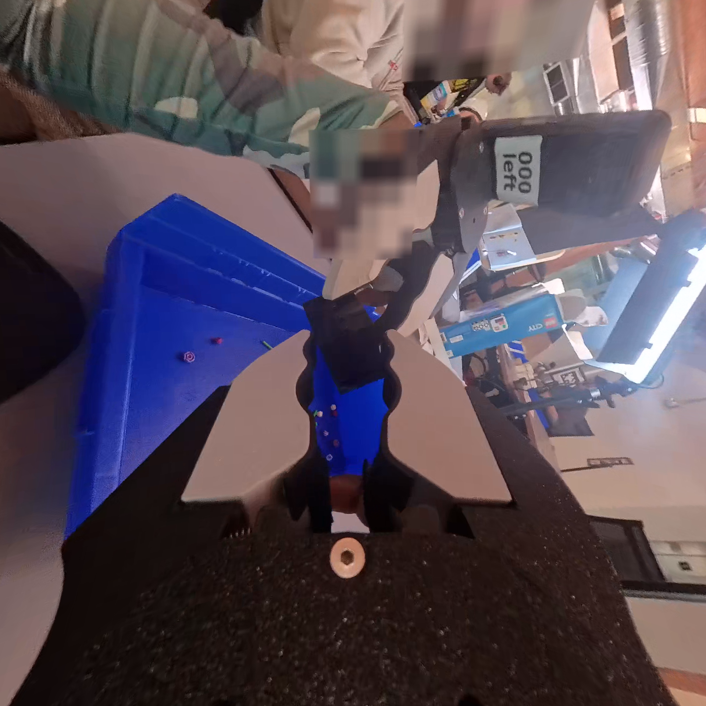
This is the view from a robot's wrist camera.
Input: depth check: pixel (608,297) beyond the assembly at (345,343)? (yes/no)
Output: Yes.
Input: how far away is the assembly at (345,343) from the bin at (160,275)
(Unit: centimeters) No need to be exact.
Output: 21 centimeters.
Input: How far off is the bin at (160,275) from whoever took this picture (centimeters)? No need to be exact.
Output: 25 centimeters.
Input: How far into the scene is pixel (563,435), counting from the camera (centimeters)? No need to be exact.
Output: 272 centimeters.
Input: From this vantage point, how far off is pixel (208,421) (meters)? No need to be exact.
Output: 0.08 meters.
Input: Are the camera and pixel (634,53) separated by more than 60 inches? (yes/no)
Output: Yes.
